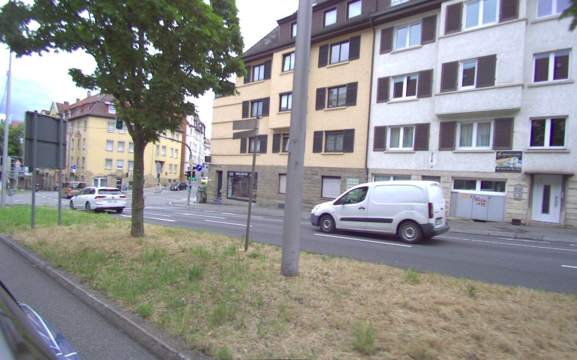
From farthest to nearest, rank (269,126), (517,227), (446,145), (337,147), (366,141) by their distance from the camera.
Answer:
(269,126) → (337,147) → (366,141) → (446,145) → (517,227)

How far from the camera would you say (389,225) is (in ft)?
28.5

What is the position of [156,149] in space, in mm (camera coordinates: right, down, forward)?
(-24317, -5496, 57164)

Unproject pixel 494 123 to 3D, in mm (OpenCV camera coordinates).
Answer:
(10399, -2649, 14794)

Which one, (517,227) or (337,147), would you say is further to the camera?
(337,147)

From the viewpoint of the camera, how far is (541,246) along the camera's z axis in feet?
27.9

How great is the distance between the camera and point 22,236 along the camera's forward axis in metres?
7.89

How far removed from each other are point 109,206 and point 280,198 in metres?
11.6

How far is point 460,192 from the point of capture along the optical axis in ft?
25.1

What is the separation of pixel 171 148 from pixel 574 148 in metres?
61.0

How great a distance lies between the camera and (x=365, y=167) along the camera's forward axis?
62.0 feet

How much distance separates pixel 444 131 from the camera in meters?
16.0

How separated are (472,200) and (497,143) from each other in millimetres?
9370

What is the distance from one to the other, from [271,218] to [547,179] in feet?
43.0

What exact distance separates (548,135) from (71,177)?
6933 centimetres

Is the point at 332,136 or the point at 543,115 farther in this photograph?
the point at 332,136

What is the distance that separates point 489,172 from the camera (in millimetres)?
14699

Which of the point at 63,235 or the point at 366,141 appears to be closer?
the point at 63,235

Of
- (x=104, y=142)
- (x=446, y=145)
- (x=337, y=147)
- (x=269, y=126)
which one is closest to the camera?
(x=446, y=145)

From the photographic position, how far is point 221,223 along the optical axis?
1252cm

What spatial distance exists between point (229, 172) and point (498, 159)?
1985 centimetres

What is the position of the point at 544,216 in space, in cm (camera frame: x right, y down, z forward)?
(1183, 167, 1362)

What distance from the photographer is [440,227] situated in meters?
7.80
